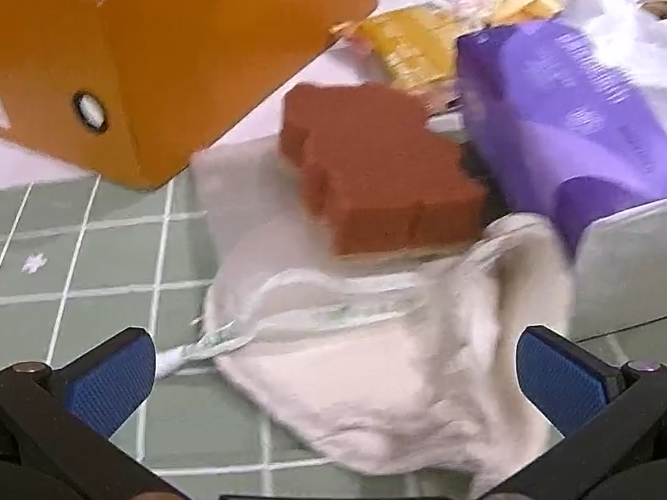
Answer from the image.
Would a hand coming straight in from the right edge of the frame pass the purple tissue pack's horizontal position before reaching the white cloth pouch's? yes
Which way should the wrist shift in the image, right or left, to go from hovering above the white cloth pouch to hovering above the purple tissue pack? right
